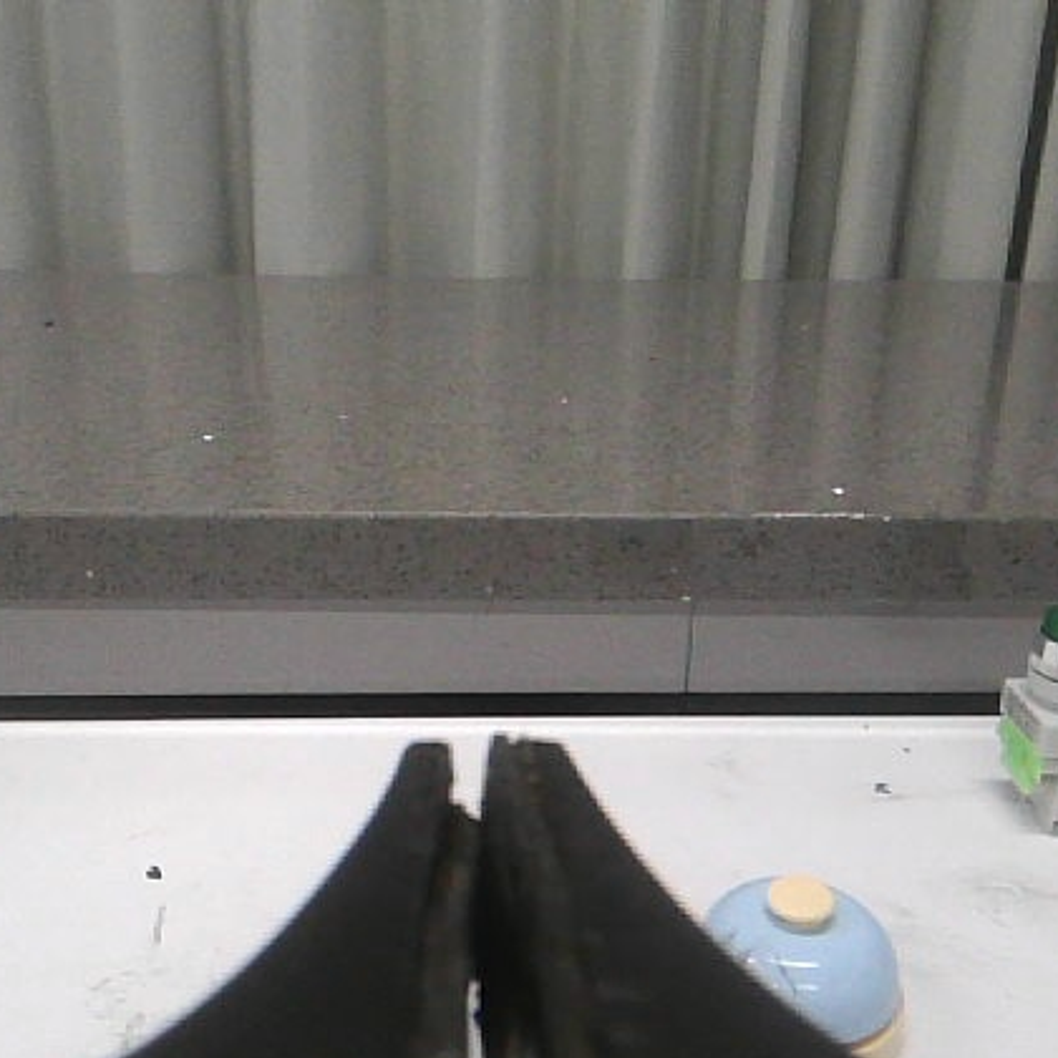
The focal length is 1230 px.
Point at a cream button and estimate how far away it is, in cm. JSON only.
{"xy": [799, 900], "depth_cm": 36.4}
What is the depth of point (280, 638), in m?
0.54
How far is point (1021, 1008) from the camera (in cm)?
38.1
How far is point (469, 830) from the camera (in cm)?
11.3
